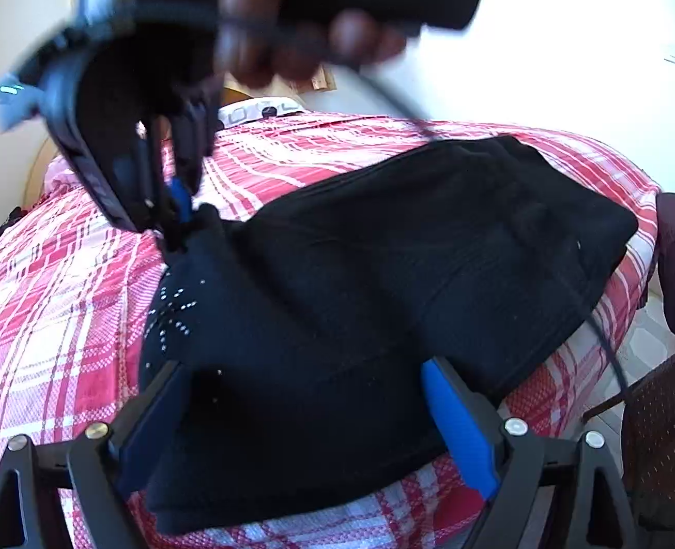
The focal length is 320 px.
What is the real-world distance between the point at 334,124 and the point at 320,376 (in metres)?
0.929

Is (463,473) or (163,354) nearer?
(463,473)

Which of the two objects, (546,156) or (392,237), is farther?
(546,156)

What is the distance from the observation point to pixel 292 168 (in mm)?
367

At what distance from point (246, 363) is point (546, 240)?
5.99 inches

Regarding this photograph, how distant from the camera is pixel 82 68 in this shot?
54 mm

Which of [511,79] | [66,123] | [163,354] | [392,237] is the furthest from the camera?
[511,79]

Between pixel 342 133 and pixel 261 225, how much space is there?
0.636 meters

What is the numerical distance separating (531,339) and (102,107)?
0.174m

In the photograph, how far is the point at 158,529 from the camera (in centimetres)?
7.3

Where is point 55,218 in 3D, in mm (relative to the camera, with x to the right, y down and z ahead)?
(-631, -131, 495)

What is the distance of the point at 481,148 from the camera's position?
19.0cm

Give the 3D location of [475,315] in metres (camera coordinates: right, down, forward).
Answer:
(0.056, 0.016, 0.117)

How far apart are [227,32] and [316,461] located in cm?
15.0

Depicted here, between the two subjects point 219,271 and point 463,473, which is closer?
point 463,473

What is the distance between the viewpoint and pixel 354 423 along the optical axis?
96mm

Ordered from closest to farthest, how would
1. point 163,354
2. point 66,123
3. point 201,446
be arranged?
point 66,123, point 201,446, point 163,354

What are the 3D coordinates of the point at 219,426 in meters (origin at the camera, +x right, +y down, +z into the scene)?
(-0.040, 0.053, 0.095)

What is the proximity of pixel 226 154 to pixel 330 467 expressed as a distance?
2.319ft

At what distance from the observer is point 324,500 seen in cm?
8.3

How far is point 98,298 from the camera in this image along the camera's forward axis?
20.4 cm

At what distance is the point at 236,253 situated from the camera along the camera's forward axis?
0.147 m

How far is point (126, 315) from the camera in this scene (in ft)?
0.600
